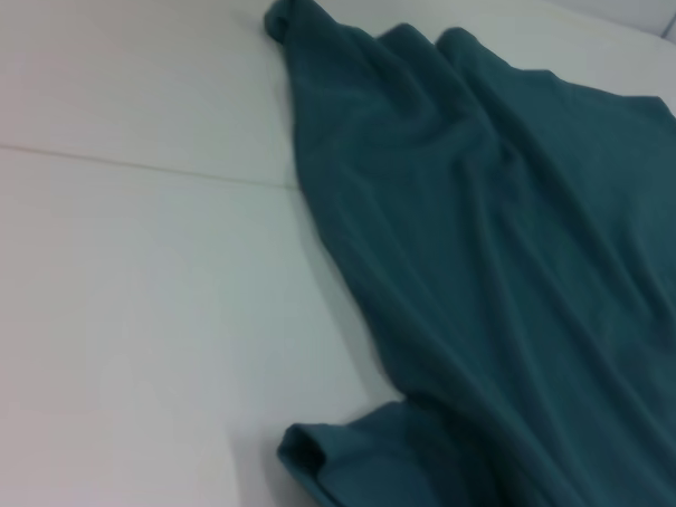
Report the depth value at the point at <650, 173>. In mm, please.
600
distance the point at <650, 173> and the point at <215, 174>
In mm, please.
412
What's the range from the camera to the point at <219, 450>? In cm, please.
23.7
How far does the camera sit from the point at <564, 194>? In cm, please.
48.7
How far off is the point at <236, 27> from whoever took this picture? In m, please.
0.534
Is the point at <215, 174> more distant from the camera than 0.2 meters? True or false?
true
